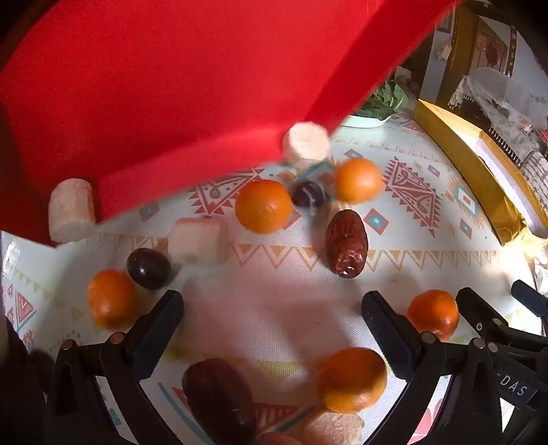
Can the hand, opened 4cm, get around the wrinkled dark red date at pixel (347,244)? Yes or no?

Yes.

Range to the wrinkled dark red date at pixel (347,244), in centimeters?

11.0cm.

